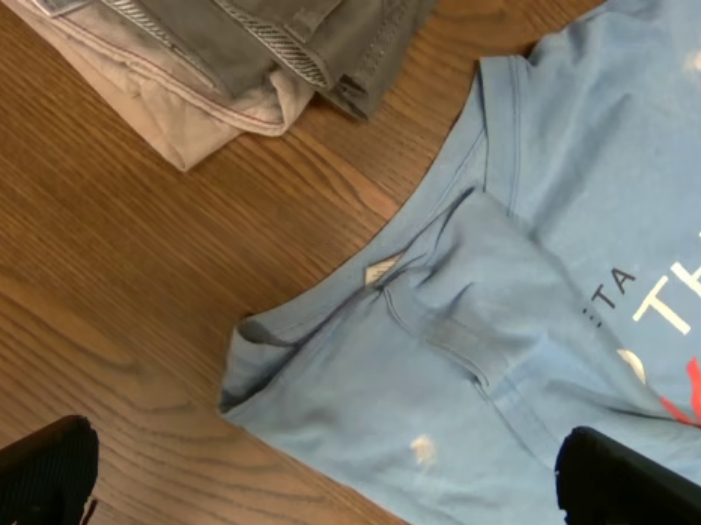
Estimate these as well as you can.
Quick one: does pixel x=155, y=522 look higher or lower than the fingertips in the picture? lower
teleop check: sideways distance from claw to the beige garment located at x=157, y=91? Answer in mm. left: 88 millimetres
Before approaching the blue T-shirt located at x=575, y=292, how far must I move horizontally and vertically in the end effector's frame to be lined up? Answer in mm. right: 138 millimetres, down: 60 millimetres
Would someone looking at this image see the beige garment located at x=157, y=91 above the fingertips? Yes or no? yes
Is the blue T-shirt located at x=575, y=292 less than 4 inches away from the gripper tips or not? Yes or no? no
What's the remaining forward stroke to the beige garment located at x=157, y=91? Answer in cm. about 19.1 centimetres
